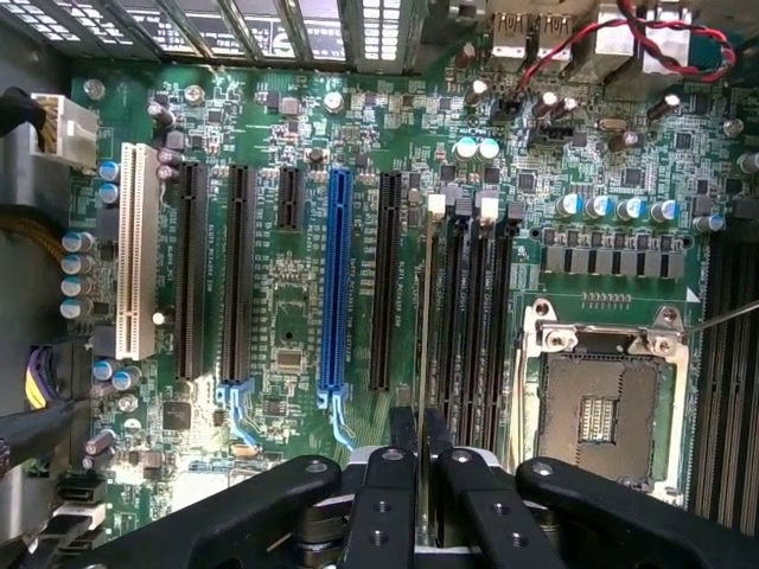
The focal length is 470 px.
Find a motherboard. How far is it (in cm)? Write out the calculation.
Position in the image: (327, 251)
Edge pixels: (75, 300), (707, 264)
Span in the image = √((707 - 75)² + (300 - 264)²) = 633 px
True span ≈ 26.6 cm
Depth = focal length × true span / span in the image = 470 × 26.6 / 633 = 19.8 cm
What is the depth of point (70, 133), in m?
0.171
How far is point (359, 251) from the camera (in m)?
0.196
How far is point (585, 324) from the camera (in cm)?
19.9
